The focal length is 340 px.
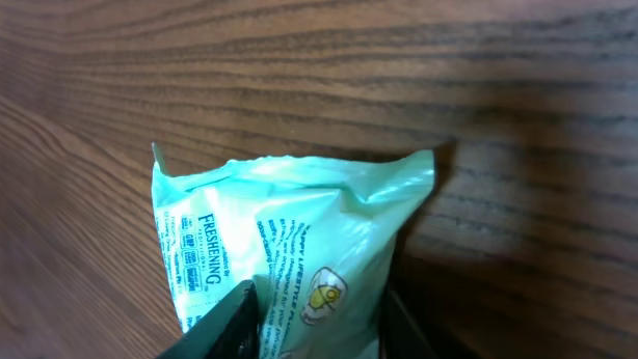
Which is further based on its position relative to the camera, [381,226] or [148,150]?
[148,150]

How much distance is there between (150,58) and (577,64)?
0.155 metres

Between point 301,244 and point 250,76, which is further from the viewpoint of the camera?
point 250,76

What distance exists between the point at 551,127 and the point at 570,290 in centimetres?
3.7

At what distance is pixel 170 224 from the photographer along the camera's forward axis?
0.091m

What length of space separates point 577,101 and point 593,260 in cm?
3.5

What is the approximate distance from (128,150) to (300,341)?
0.432ft

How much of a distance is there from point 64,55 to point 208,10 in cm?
11.8

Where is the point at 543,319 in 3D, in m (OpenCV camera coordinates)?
(0.053, 0.033, 0.079)

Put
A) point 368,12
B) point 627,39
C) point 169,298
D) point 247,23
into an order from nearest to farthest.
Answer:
point 627,39
point 368,12
point 247,23
point 169,298

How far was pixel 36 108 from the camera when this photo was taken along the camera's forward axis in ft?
0.697

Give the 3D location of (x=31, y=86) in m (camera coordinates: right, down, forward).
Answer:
(-0.184, -0.060, 0.214)

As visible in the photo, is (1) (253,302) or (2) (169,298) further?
(2) (169,298)

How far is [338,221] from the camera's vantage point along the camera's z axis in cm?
7.7

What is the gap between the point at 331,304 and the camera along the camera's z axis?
0.256 ft

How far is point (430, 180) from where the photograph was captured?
0.082 m

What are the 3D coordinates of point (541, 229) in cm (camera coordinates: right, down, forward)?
(5.2, 1.2, 7.8)

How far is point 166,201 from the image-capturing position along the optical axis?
0.094 m

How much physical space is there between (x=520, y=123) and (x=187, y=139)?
0.390 feet

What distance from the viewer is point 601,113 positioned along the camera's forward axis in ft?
0.233

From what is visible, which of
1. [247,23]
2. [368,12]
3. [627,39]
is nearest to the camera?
[627,39]

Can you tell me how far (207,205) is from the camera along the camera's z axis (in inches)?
3.48

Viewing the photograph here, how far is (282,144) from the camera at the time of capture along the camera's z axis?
0.115 metres
